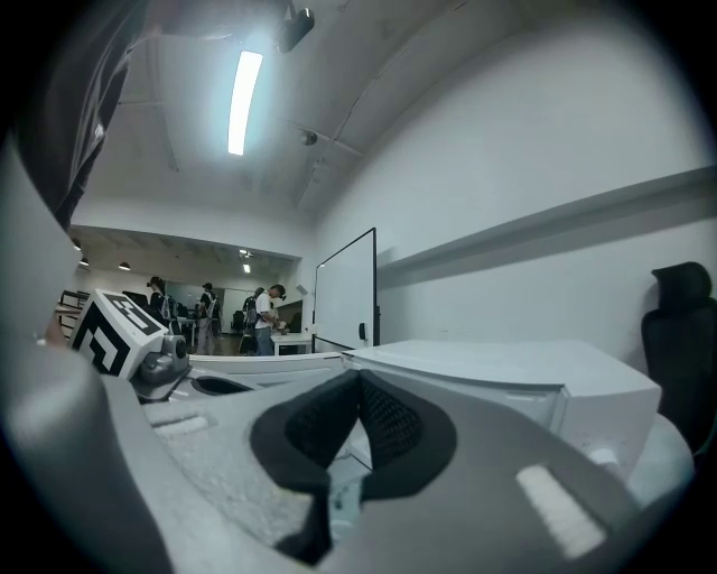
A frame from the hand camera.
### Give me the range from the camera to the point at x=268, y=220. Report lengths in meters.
2.66 m

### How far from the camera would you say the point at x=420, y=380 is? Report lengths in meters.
0.21 m

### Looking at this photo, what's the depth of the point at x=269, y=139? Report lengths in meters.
1.66 m

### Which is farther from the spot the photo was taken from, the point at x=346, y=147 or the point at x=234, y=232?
the point at x=234, y=232

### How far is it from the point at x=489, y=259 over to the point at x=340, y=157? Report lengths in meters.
2.21 m

